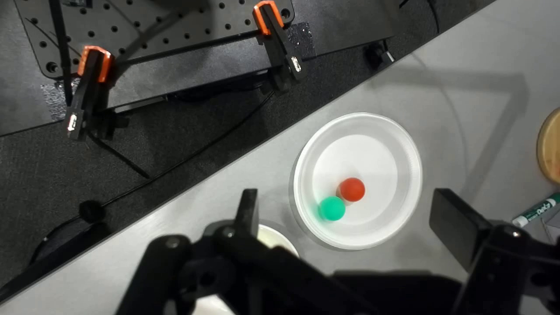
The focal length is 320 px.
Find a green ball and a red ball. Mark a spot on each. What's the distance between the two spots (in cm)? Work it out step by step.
Green ball: at (332, 208), depth ≈ 49.6 cm
Red ball: at (352, 189), depth ≈ 50.0 cm
Difference across the image ≈ 4.3 cm
Depth difference = 50.0 - 49.6 = 0.4 cm
Straight-line distance = sqrt(difference across the image^2 + depth difference^2) = sqrt(4.3^2 + 0.4^2) = 4.3 cm
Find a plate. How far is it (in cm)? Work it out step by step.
Pixel: (376, 153)
Edge pixels: (316, 236), (399, 125)
Apparent span = sqrt((399 - 316)^2 + (236 - 125)^2) = 139 px
Physical span ≈ 22.3 cm
Depth = focal length * physical span / apparent span = 320 * 22.3 / 139 = 51.3 cm
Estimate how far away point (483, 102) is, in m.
0.581
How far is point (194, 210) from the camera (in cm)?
49.6
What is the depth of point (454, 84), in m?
0.565
